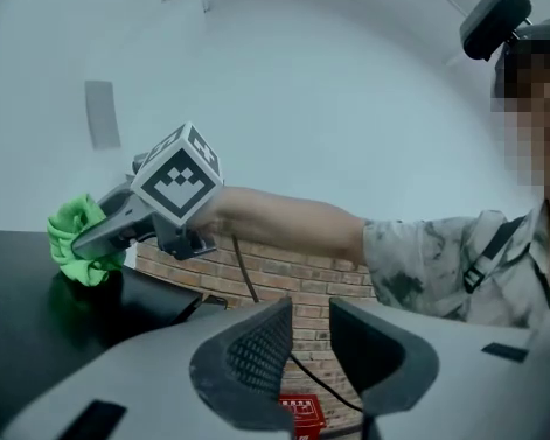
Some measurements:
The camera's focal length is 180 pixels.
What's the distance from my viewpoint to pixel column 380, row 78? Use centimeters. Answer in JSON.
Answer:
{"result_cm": 65.5}
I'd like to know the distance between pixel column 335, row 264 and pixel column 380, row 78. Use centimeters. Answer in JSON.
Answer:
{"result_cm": 99.5}
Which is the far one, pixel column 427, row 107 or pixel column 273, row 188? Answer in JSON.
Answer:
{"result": "pixel column 427, row 107"}
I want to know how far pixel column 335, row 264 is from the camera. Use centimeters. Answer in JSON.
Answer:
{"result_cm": 76.3}
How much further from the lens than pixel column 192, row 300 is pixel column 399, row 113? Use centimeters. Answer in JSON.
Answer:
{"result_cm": 44.3}
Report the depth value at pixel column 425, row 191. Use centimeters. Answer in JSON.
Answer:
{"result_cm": 66.1}
